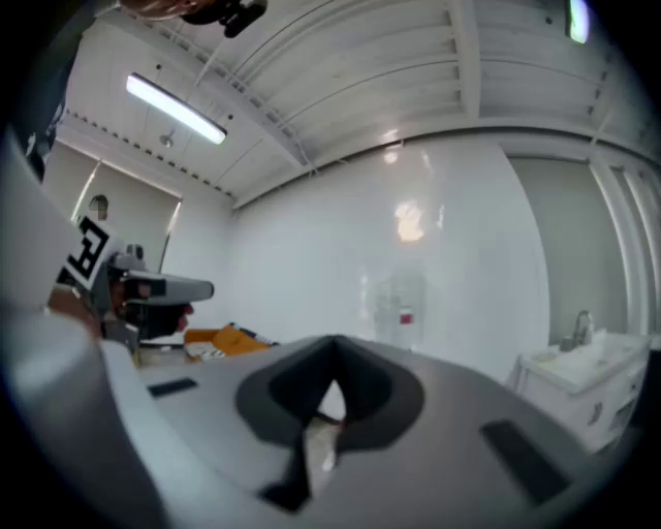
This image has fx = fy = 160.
What distance is the spot at (246, 277) from the camera at (cm)?

about 218 cm

Estimate the distance between the camera and the spot at (200, 307). Use cm.

about 216 cm

Looking at this photo, would you say the spot at (262, 173) is nearer to the camera than the spot at (314, 297)? (Y/N)

N

The spot at (442, 219): less than 150 cm from camera? (Y/N)

Y

Find the depth of the spot at (430, 261). Use cm.

about 100 cm

Checking: how far is the spot at (423, 180) from my camera right now (cm)?

about 115 cm

How far is it from the spot at (423, 180) over to the spot at (430, 261) (cm)?

about 73 cm

